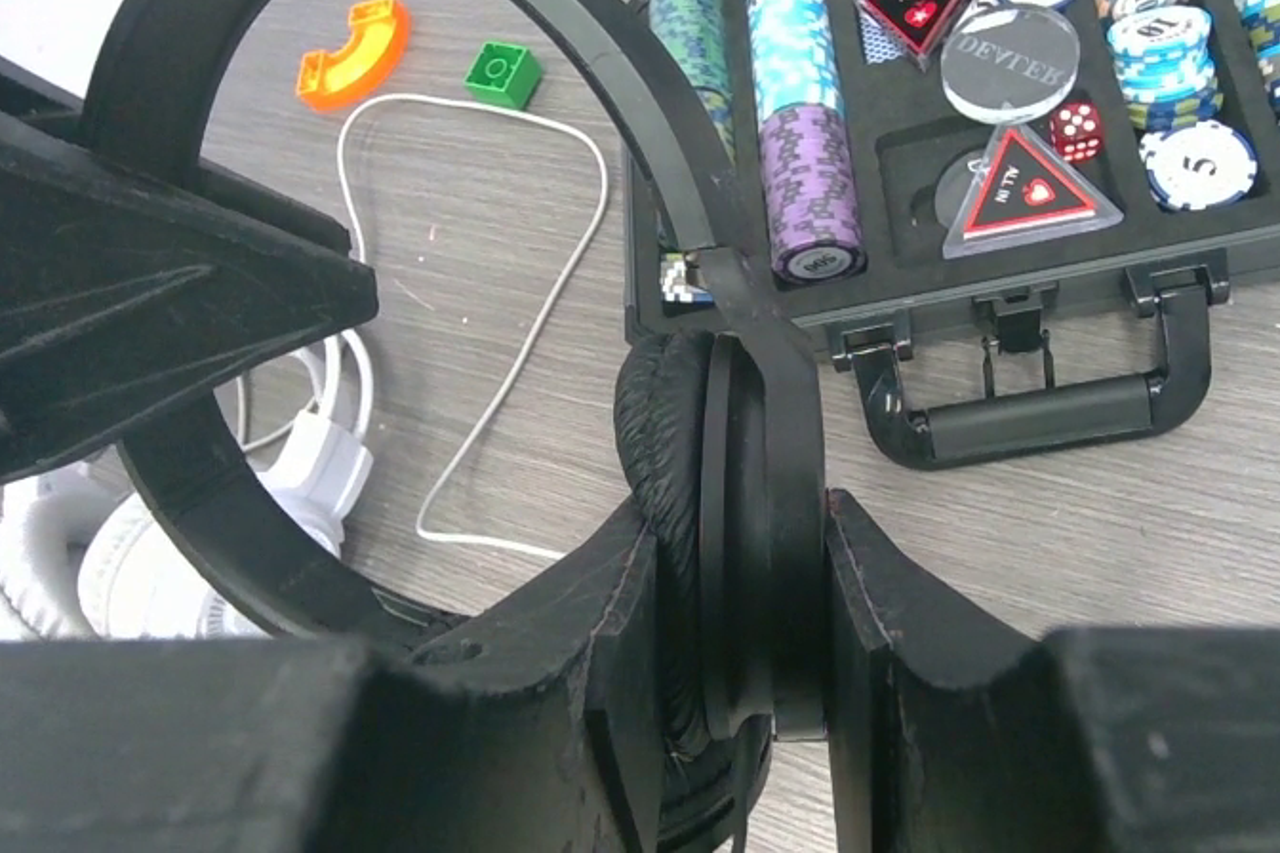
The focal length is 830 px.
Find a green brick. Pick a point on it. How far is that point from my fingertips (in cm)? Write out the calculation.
Where the fingertips would meet: at (746, 506), depth ≈ 14.9 cm
Green brick: at (503, 69), depth ≈ 47.8 cm
Forward = object depth - fingertip depth = 47.8 - 14.9 = 32.9 cm
Right of the fingertips ≈ -14.8 cm
Down from the fingertips ≈ -21.4 cm
Total distance = sqrt(forward^2 + right^2 + down^2) = sqrt(32.9^2 + (-14.8)^2 + (-21.4)^2) = 41.9 cm
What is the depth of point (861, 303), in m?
0.34
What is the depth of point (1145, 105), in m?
0.34
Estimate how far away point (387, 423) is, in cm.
44.6
